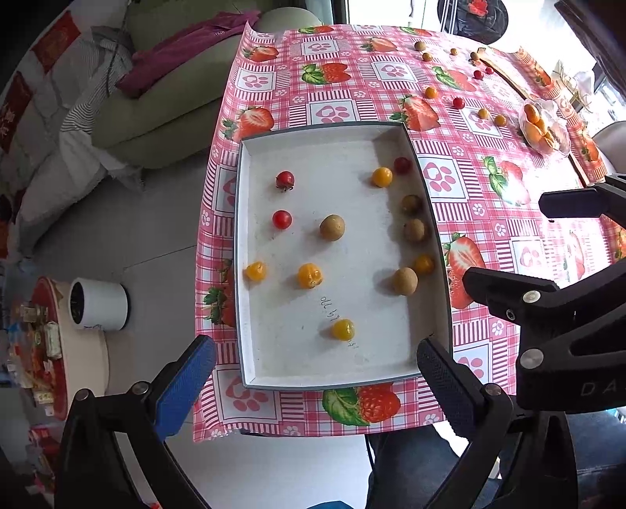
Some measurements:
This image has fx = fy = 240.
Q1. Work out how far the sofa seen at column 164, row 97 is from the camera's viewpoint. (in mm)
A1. I'd say 563mm.

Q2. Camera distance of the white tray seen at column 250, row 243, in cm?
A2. It's roughly 27cm from the lens.

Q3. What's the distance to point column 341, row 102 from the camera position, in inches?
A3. Looks like 12in.

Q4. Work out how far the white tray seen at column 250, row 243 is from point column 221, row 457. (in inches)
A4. 40in

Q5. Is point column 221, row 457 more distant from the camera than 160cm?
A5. No.

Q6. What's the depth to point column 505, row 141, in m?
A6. Approximately 0.27m.

